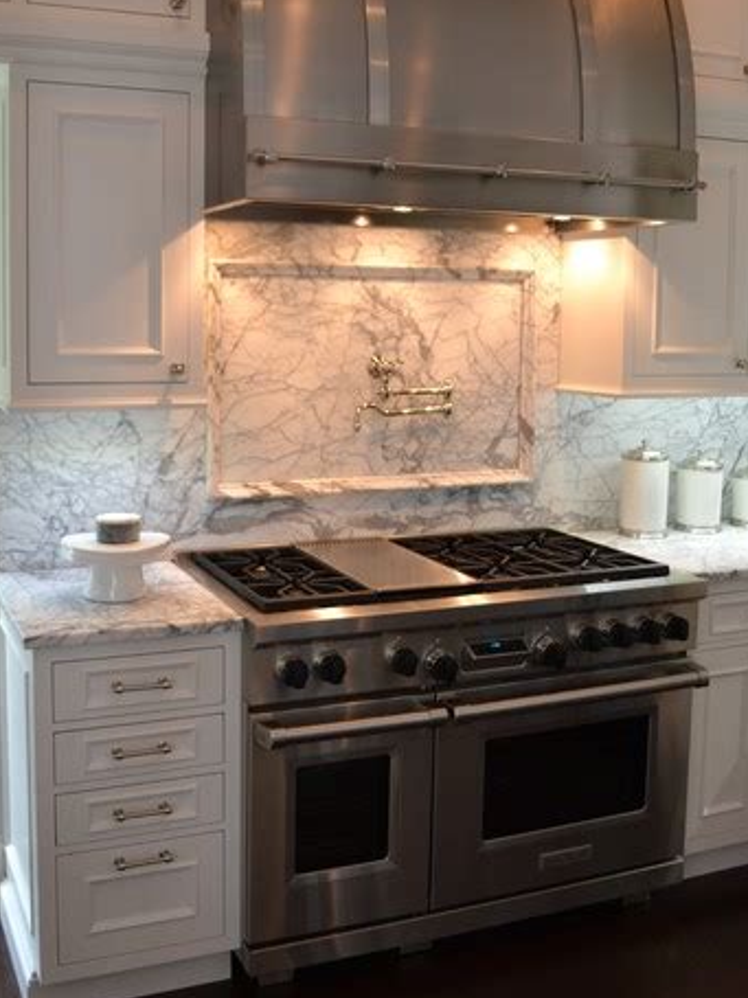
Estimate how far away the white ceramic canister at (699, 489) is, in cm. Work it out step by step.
Opposite edges: (703, 455), (700, 532)
Physical span: about 25.8 cm
Span in the image = sqrt((703 - 700)^2 + (532 - 455)^2) = 77 px
Focal length: about 1160 px
Distance = focal length * physical span / span in the image = 1160 * 25.8 / 77 = 388.7 cm
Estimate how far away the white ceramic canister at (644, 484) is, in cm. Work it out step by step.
Opposite edges: (646, 443), (642, 535)
Physical span: about 29.8 cm
Span in the image = sqrt((646 - 642)^2 + (535 - 443)^2) = 92 px
Distance = focal length * physical span / span in the image = 1160 * 29.8 / 92 = 375.7 cm
